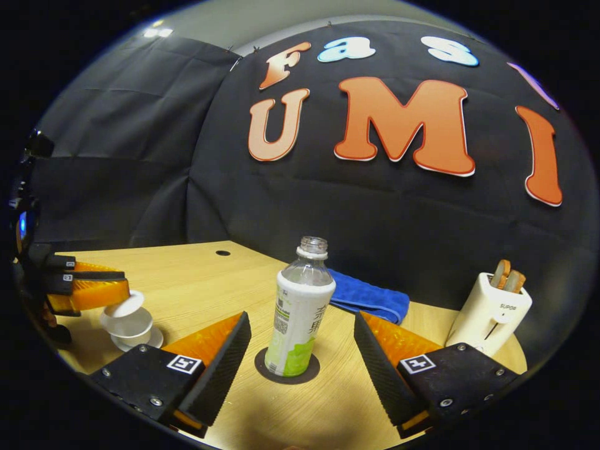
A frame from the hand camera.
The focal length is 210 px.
Q: Verify: the spot at pixel (325, 377) has smaller depth from the camera than the spot at pixel (156, 301). (yes/no)
A: yes
Q: Verify: the spot at pixel (446, 202) has smaller depth from the camera than the spot at pixel (326, 126). (yes/no)
A: yes
Q: Verify: the spot at pixel (302, 325) has smaller depth from the camera than the spot at pixel (402, 215). (yes/no)
A: yes
Q: Find the depth of the spot at pixel (356, 239). Reply in plain English.
A: Around 500 millimetres.
Q: Calculate the distance from the spot at pixel (325, 377) to the spot at pixel (402, 215). Reply in plain English.
A: Just about 403 millimetres.
